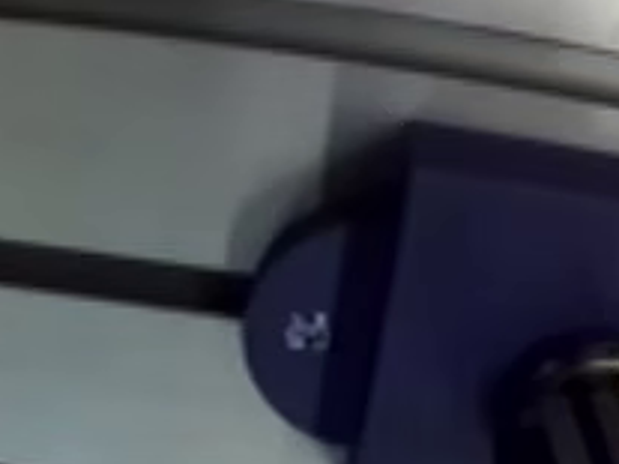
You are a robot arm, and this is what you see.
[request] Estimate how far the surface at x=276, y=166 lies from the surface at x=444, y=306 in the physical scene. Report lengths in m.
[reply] 0.039 meters
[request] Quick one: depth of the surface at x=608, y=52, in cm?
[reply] 18.5 centimeters
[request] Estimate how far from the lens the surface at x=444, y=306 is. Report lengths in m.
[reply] 0.177 meters
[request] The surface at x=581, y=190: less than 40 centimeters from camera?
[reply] yes
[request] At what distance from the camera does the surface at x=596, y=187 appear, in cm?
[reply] 17.5 centimeters
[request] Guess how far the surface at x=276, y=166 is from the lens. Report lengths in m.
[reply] 0.195 meters
